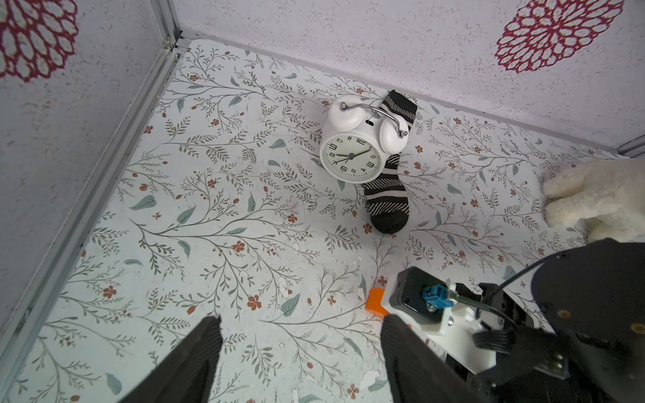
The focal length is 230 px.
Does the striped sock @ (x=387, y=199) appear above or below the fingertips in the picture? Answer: above
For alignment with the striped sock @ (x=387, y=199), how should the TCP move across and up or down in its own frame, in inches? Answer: right 5.4 inches, down 3.4 inches
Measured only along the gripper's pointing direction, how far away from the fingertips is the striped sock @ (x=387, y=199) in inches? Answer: ~11.1 inches
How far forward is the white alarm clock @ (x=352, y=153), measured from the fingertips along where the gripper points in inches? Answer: ~10.8 inches
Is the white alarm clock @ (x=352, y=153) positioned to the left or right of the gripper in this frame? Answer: right
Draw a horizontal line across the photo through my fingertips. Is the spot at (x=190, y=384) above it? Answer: no
